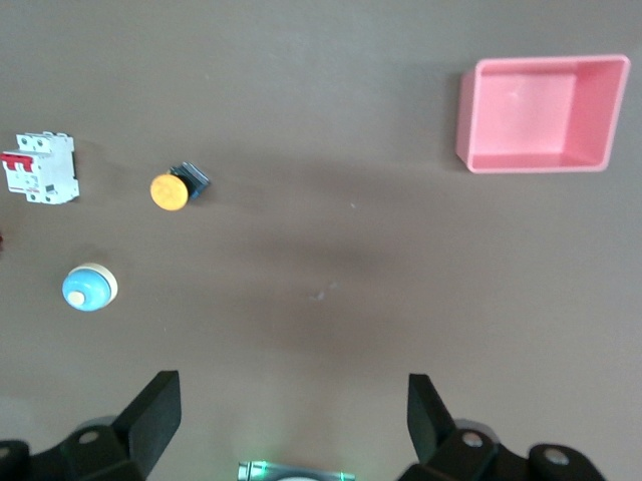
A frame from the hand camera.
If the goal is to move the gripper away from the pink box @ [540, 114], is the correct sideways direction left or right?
left

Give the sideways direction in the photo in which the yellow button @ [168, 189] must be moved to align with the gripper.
right

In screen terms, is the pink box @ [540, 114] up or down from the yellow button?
up

